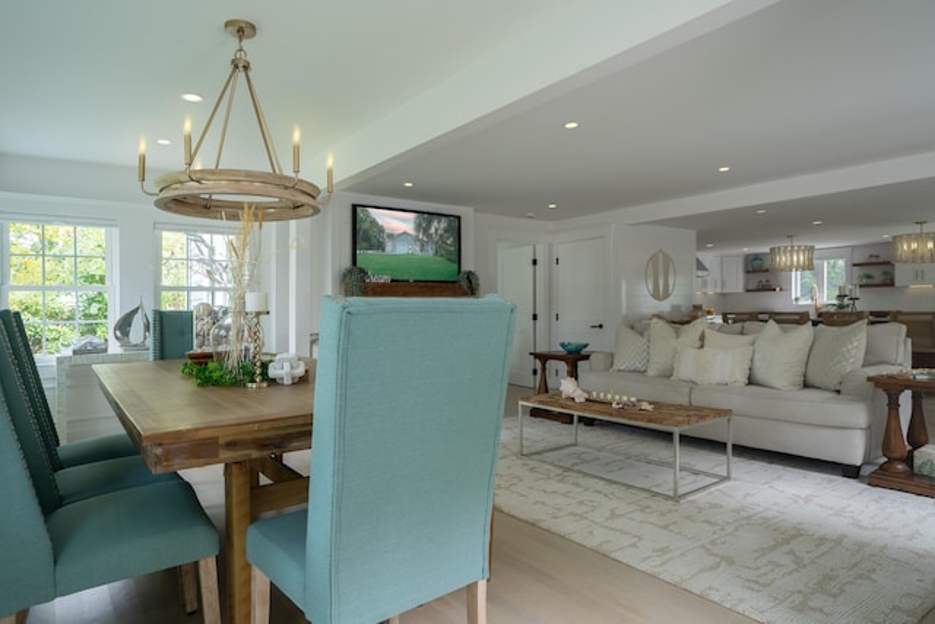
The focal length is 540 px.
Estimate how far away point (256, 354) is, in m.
2.385
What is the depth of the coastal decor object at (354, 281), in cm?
553.1
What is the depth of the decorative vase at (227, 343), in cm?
236.7
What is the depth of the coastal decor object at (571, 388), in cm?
395.7
